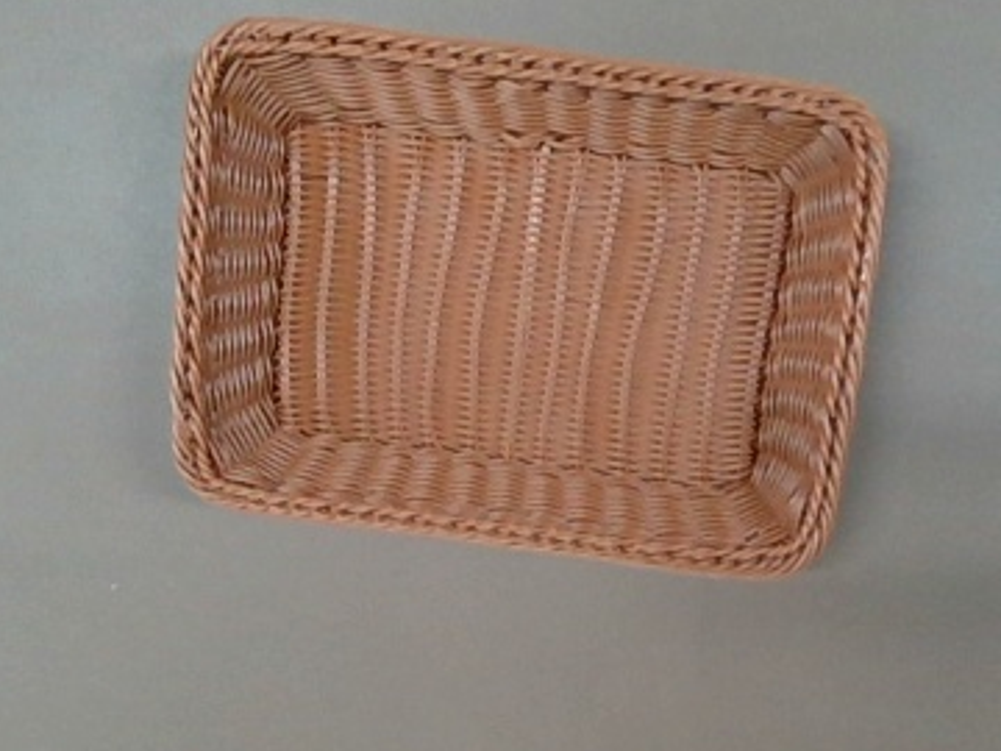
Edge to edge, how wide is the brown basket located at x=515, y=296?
Roughly 0.240 meters
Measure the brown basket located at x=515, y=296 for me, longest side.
Roughly 0.344 meters
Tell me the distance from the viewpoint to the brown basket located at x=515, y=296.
Roughly 0.594 meters
